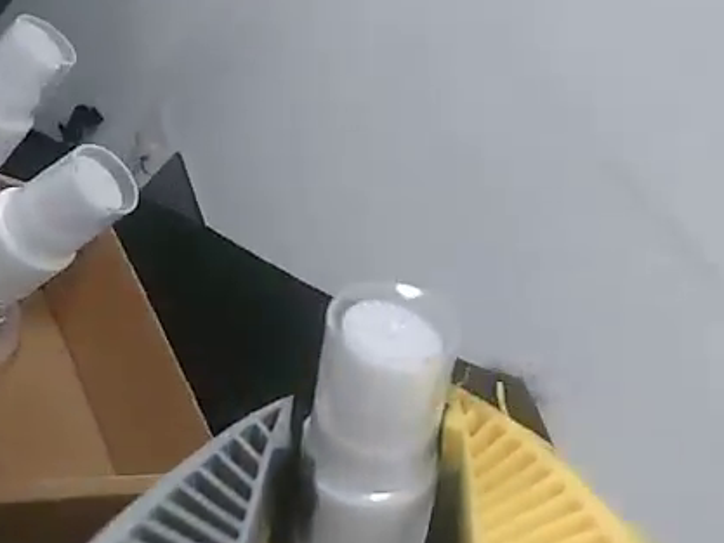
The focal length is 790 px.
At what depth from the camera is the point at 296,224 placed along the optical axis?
4.078 feet

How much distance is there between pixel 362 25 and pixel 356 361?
1.182m

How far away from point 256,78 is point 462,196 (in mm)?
525

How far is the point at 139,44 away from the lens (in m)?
1.670

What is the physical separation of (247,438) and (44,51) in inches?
6.12

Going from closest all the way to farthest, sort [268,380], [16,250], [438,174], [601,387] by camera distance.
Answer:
1. [16,250]
2. [268,380]
3. [601,387]
4. [438,174]

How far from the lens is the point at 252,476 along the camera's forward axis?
0.373ft

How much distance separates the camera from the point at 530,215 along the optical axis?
0.959 metres

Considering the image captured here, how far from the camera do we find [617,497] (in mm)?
821

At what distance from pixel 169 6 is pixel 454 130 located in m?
0.827

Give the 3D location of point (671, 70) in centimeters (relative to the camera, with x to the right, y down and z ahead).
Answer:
(34.2, -22.3, 86.1)

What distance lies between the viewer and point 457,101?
3.504ft

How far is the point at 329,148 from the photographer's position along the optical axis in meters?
1.226

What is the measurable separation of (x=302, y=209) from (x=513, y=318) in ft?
1.408

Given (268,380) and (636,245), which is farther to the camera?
(636,245)

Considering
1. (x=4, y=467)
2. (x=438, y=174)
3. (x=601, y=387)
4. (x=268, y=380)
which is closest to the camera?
(x=4, y=467)

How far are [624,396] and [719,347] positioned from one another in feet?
0.372

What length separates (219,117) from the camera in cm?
143.5

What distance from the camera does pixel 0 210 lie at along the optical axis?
0.625ft

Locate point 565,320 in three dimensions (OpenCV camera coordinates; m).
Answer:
(0.236, 0.056, 0.902)

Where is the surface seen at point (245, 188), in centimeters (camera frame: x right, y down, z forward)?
(-19.5, -14.0, 134.6)

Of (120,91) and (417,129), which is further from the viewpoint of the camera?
(120,91)

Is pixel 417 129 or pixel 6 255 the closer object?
pixel 6 255
